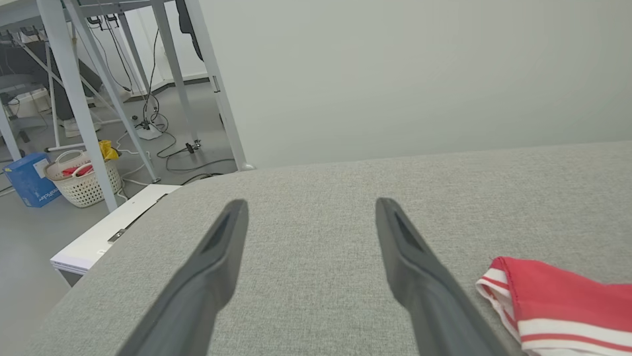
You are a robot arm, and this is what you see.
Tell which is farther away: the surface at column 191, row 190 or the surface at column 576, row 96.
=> the surface at column 576, row 96
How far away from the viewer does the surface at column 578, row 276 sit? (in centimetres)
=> 21.8 centimeters
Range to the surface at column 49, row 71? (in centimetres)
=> 191.4 centimeters
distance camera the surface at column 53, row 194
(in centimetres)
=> 143.3 centimeters
